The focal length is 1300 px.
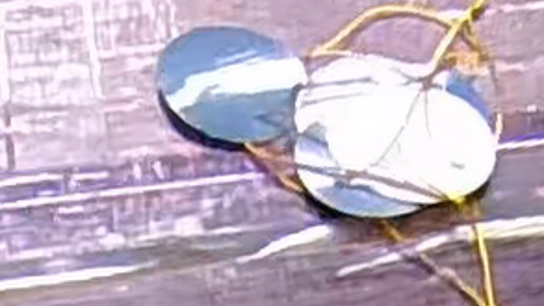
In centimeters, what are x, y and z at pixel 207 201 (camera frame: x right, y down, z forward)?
(-2.0, 1.5, 41.0)

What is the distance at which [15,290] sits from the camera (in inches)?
15.18

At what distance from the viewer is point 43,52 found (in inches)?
17.57

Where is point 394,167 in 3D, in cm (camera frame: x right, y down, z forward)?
(3.9, 0.5, 41.7)

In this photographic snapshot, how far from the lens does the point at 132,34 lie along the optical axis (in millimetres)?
455

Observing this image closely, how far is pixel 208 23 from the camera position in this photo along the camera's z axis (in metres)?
0.46

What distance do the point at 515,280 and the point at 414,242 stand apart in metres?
0.03

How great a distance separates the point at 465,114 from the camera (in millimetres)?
433

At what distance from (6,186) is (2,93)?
4.0 centimetres

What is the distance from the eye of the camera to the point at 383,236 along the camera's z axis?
40.5 centimetres

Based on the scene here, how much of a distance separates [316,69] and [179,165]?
2.44 inches

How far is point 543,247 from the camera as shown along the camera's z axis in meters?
0.41

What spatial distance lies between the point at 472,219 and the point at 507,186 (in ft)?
0.06

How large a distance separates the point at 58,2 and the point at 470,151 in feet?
0.50

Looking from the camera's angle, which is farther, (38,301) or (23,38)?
(23,38)

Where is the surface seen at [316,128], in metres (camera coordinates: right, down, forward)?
(0.014, -0.008, 0.427)

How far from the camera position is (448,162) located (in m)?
0.42

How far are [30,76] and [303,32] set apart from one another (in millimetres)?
96

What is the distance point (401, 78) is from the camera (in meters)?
0.44

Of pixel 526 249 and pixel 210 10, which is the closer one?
pixel 526 249
